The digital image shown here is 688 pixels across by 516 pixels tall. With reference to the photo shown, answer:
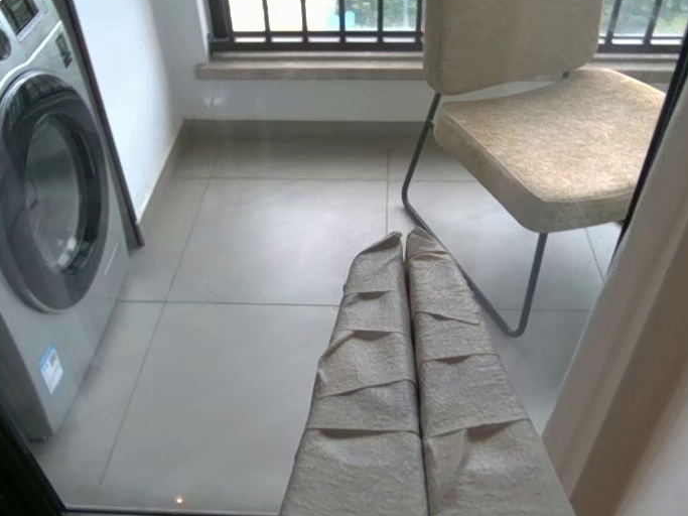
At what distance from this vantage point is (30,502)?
1113 millimetres

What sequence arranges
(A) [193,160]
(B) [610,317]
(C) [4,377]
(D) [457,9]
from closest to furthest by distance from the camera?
(B) [610,317] → (C) [4,377] → (D) [457,9] → (A) [193,160]

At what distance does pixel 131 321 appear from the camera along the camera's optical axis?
1.647 metres

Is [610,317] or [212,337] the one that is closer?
[610,317]

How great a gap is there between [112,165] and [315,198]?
0.622 meters

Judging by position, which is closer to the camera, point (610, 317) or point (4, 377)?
point (610, 317)

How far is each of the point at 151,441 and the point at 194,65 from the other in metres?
1.245

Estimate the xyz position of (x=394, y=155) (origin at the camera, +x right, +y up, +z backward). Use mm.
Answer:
(170, 332, -2151)

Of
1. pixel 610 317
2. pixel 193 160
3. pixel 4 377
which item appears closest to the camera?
pixel 610 317

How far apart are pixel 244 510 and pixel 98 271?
0.641 m

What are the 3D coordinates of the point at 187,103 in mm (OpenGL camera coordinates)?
(-516, 509, -2181)

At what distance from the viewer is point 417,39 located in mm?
2105

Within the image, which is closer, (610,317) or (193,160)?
(610,317)

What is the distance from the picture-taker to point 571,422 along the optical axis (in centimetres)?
55.5

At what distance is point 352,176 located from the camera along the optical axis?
2083 mm

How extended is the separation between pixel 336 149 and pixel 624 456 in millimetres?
1704

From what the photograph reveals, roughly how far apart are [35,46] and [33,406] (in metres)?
0.700

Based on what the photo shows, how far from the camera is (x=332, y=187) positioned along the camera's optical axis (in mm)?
2039

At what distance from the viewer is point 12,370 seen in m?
1.204

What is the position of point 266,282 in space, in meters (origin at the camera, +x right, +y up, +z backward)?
(-0.201, -0.069, -1.703)

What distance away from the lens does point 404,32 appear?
2101 millimetres

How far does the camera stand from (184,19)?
2022 millimetres

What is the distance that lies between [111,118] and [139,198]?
0.258m
